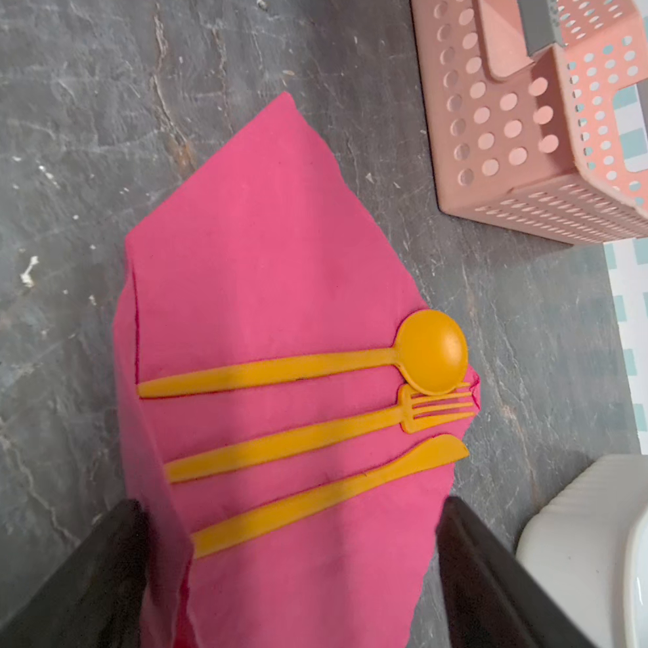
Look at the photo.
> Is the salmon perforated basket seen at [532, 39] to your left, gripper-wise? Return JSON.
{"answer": false}
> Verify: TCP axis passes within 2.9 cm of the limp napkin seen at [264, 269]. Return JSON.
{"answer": true}
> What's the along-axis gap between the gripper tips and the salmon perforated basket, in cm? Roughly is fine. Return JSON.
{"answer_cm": 19}
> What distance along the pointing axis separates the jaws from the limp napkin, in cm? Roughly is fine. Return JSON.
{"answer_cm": 10}
